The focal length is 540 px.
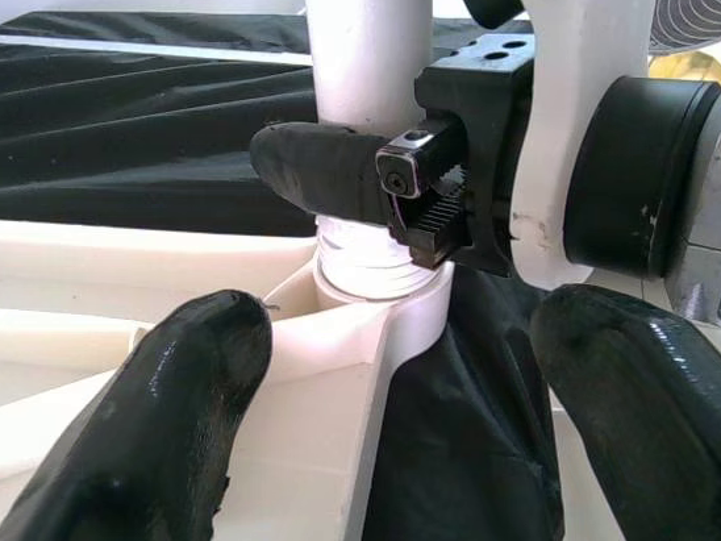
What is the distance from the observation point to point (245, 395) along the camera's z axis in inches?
3.58

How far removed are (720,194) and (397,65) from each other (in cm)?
8.2

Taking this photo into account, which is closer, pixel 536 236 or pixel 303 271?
pixel 536 236

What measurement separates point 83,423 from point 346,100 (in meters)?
0.113

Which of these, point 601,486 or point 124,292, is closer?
point 601,486

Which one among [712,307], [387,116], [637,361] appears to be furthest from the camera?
[387,116]

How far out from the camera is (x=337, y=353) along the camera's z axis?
6.61 inches

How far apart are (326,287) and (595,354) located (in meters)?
0.108

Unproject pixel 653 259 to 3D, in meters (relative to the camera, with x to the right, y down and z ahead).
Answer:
(0.056, -0.002, 0.102)

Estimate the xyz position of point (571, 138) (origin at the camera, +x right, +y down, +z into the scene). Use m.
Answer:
(0.041, -0.025, 0.104)

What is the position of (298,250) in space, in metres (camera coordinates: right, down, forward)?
(-0.024, -0.007, 0.201)

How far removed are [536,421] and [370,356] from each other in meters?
0.057

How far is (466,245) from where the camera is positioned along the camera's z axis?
0.130 m

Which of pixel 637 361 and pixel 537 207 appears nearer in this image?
pixel 637 361

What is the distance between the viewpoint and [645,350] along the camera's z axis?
68 mm

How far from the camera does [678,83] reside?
0.103m

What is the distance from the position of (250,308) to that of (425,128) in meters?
0.057

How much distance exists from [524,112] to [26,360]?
0.542 feet

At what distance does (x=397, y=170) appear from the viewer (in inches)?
4.42

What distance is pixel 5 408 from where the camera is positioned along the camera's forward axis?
5.73 inches

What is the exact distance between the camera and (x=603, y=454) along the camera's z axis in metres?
0.076

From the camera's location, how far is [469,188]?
0.120 m

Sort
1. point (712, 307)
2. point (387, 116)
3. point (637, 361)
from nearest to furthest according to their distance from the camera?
point (637, 361), point (712, 307), point (387, 116)
